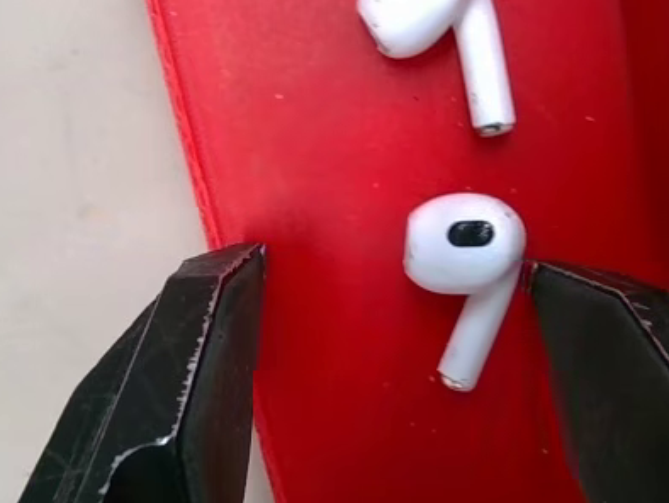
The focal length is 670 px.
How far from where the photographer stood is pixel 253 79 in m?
0.107

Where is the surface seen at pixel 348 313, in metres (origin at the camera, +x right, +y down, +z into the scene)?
(0.002, 0.010, 0.109)

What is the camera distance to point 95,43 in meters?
0.111

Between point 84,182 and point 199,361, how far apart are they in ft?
0.196

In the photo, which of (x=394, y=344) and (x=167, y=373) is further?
(x=394, y=344)

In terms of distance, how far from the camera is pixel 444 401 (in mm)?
110

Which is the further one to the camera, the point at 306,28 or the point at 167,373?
the point at 306,28

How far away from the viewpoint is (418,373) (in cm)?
10.9

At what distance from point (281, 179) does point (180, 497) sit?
2.28 inches

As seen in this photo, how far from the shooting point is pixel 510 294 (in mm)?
104

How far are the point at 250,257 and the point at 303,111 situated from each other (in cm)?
2.6

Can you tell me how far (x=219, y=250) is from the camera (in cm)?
10.3

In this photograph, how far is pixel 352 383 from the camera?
0.110 m

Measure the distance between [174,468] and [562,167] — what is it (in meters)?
0.076

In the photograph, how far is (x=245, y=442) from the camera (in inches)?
3.18

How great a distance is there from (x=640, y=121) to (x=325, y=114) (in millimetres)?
50

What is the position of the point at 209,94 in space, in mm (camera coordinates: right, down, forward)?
(-20, -25, 107)

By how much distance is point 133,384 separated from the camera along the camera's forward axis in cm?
6.5

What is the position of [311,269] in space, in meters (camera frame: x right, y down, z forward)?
(-0.004, 0.003, 0.109)

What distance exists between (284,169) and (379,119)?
0.056 feet

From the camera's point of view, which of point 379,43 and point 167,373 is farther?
point 379,43
